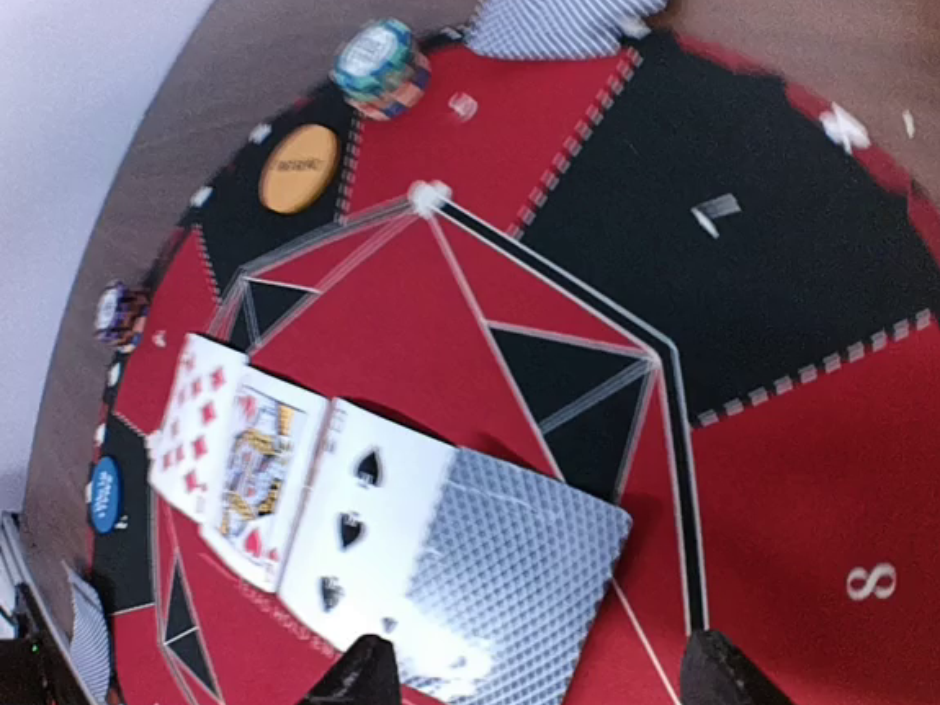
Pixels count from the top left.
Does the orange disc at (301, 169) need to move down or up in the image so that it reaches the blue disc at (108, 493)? down
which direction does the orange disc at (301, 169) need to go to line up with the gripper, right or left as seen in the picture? right
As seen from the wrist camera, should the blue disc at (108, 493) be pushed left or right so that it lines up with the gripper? right
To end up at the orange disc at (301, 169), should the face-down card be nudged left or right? left
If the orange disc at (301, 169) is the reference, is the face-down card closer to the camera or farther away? closer
